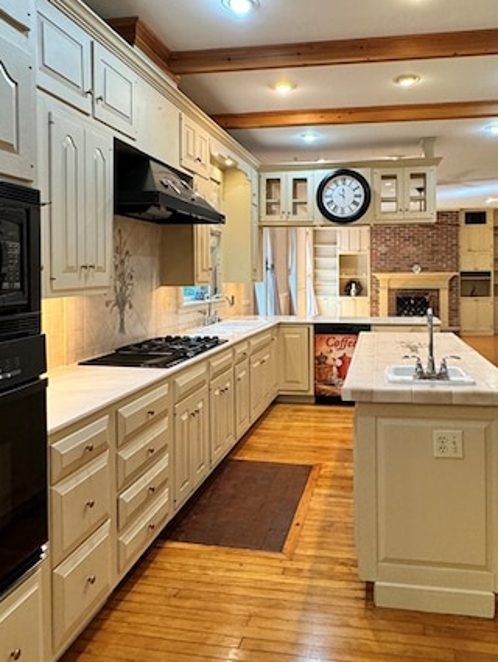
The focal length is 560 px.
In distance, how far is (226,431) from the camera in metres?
4.01

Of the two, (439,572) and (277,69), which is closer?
(439,572)

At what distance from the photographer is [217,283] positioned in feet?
17.4

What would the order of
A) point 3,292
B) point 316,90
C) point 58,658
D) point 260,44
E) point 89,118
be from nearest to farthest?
point 3,292 < point 58,658 < point 89,118 < point 260,44 < point 316,90

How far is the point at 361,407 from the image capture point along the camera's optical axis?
7.85ft

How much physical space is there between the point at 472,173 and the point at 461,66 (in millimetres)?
4170

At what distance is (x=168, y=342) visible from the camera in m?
3.73

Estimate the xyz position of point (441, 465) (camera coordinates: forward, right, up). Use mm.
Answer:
(2295, 787, -533)

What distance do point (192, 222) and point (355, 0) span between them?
6.11 ft

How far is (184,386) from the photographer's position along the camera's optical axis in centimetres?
310

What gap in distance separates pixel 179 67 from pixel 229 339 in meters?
1.94

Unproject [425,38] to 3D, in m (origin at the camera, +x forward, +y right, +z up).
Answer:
(3.31, 1.12, 1.86)

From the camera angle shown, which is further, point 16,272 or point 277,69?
point 277,69

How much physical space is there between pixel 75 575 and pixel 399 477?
127 centimetres

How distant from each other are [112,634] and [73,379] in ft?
3.38

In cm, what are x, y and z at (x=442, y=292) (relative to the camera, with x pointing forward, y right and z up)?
(991, 352, 74)

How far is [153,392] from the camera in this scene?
266cm

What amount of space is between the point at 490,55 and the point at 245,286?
354cm

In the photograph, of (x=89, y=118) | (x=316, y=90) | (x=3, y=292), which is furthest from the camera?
(x=316, y=90)

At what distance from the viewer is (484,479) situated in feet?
7.40

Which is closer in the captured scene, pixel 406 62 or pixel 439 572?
pixel 439 572

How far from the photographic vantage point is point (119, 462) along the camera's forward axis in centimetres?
237

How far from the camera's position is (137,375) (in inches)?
106
